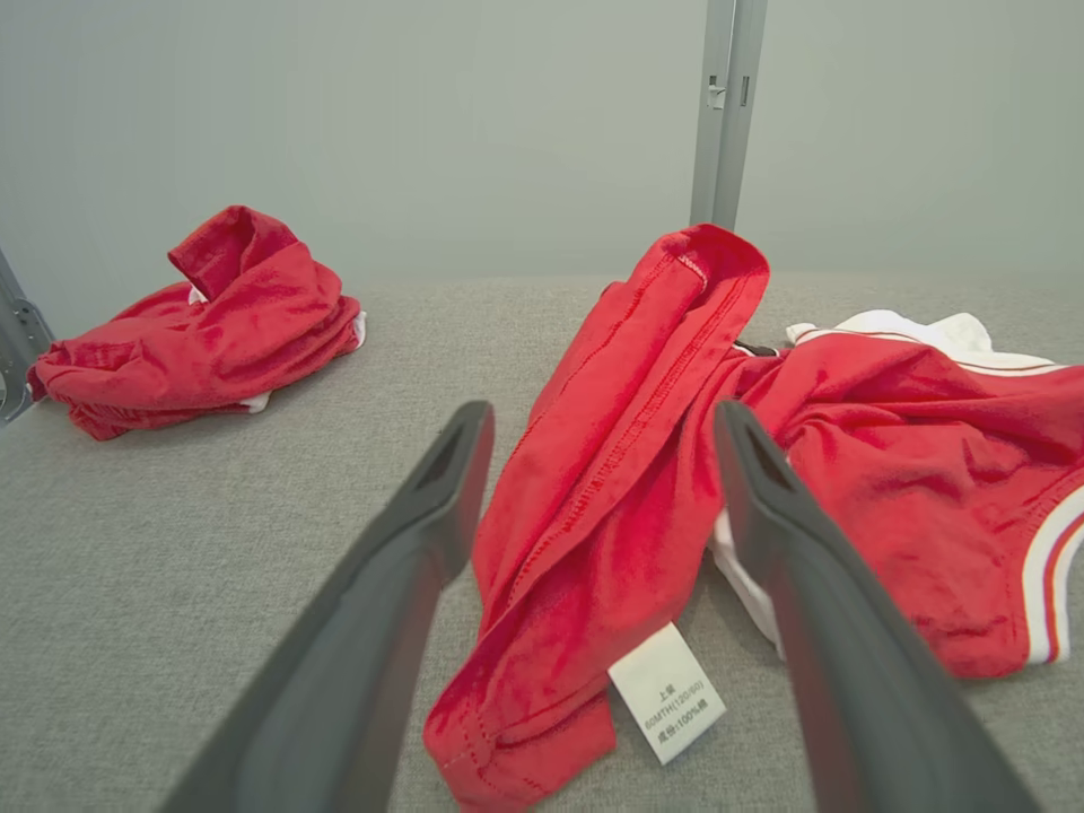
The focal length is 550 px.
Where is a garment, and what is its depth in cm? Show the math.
Location: (247, 325)
Edges: (92, 436), (312, 260)
Apparent size = √((312 - 92)² + (436 - 260)²) = 282 px
Actual size ≈ 14.8 cm
Distance from the camera = focal length × actual size / apparent size = 550 × 14.8 / 282 = 28.9 cm
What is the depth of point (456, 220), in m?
0.679
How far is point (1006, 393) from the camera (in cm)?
24.5
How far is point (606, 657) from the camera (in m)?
0.169
